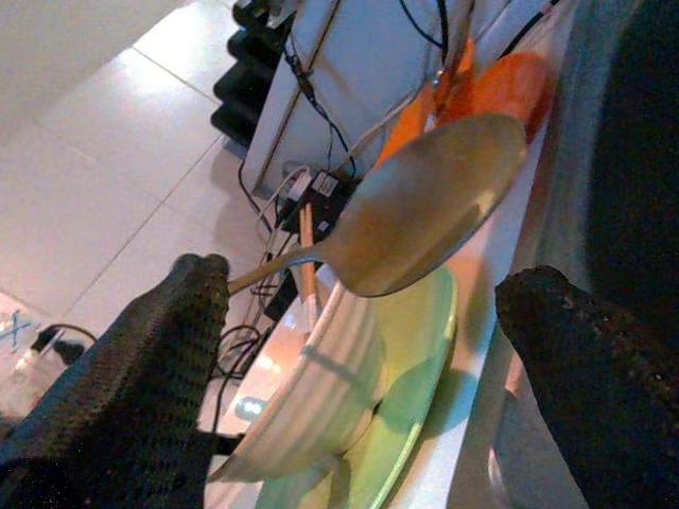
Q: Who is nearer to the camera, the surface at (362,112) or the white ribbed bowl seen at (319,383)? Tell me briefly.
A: The white ribbed bowl seen at (319,383) is in front.
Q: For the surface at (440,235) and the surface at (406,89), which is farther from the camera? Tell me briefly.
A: It would be the surface at (406,89).
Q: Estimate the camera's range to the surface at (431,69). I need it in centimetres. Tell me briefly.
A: Estimated at 48.8 centimetres.
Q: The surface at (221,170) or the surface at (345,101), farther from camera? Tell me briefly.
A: The surface at (221,170) is more distant.
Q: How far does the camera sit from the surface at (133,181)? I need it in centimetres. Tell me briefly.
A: Its depth is about 81.8 centimetres.
